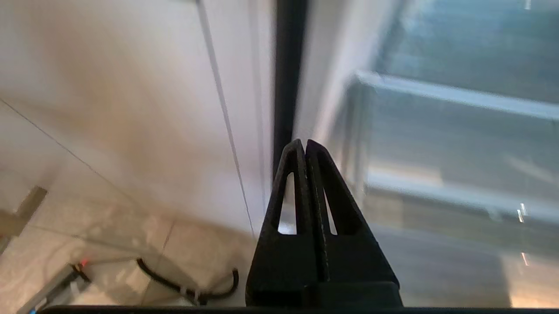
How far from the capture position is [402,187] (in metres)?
0.463

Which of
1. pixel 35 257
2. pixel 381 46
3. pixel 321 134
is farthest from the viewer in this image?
pixel 35 257

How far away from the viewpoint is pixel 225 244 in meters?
1.126

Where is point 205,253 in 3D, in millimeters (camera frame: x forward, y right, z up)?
(1098, -292, -379)

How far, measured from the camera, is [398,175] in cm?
45.4

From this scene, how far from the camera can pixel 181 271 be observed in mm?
1039

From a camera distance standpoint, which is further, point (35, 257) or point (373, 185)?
point (35, 257)

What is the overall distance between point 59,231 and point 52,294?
0.225 metres

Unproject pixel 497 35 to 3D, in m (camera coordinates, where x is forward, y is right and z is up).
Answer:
(0.232, 0.180, 0.099)

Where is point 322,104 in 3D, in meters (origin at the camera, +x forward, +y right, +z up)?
(0.334, 0.051, 0.061)

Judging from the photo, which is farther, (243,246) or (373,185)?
(243,246)

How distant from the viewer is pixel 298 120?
1.197 feet

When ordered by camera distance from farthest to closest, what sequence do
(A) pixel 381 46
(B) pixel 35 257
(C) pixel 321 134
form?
(B) pixel 35 257, (C) pixel 321 134, (A) pixel 381 46

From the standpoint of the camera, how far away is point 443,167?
0.419 meters

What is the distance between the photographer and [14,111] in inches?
19.99

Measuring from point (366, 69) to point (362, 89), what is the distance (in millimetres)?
29

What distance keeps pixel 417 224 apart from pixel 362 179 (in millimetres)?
108

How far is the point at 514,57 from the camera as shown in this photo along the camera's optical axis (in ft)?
0.809

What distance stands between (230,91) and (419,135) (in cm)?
25.2

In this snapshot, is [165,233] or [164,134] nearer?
[164,134]

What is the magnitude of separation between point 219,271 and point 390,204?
32.23 inches

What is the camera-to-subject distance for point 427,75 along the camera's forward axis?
27.9cm

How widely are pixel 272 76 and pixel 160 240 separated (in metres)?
0.972
